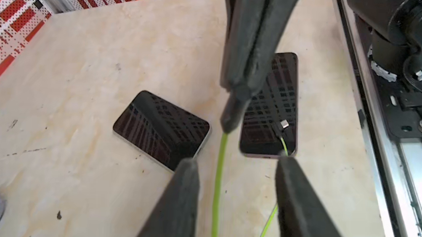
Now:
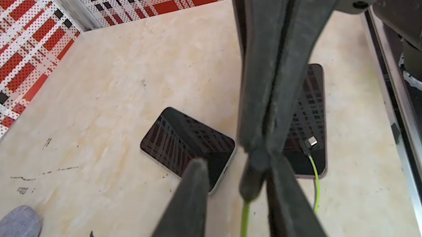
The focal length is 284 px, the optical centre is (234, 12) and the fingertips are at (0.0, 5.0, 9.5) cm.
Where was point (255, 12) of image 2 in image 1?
out of view
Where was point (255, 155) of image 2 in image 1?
[237, 90]
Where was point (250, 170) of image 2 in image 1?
[233, 101]
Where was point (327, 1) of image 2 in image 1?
out of view
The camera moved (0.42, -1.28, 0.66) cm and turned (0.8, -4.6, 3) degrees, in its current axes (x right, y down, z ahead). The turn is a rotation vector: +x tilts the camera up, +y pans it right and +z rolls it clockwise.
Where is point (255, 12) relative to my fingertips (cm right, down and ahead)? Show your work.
Match in image 1: out of view, so can't triangulate
Estimated depth ~ 9.2 cm
Right of the camera = (x - centre x) * depth / focal length = (255 - 234) * 9.2 / 284 = 0.7 cm
Down from the camera = (y - centre y) * depth / focal length = (12 - 12) * 9.2 / 284 = 0.0 cm
From the fingertips = (right, down, depth) - fingertips = (0.7, 0.0, 9.2) - (0.0, 5.0, 9.5) = (0.7, -5.0, -0.3) cm
Between the fingers? no
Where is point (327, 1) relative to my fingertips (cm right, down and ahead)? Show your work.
Match in image 1: out of view, so can't triangulate
Estimated depth ~ 9.3 cm
Right of the camera = (x - centre x) * depth / focal length = (327 - 234) * 9.3 / 284 = 3.0 cm
Down from the camera = (y - centre y) * depth / focal length = (1 - 12) * 9.3 / 284 = -0.4 cm
From the fingertips = (right, down, depth) - fingertips = (3.0, -0.4, 9.3) - (0.0, 5.0, 9.5) = (3.0, -5.4, -0.2) cm
Between the fingers? no
